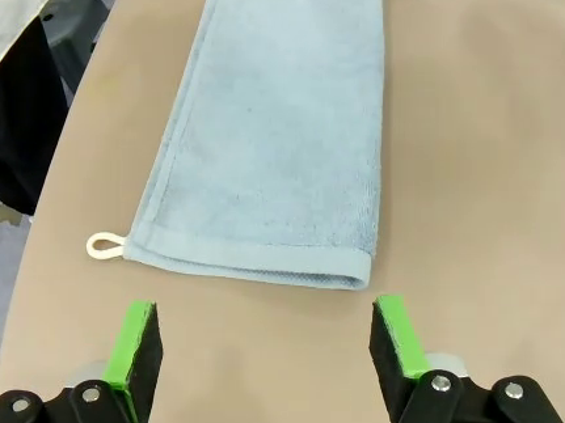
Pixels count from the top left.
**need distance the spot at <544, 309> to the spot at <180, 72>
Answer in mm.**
350 mm

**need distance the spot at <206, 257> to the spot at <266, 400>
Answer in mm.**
104 mm

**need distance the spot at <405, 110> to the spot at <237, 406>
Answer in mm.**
254 mm

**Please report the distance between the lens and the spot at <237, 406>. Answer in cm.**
27.8 cm

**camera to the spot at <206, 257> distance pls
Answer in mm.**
320 mm

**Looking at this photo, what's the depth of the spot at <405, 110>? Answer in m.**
0.367 m

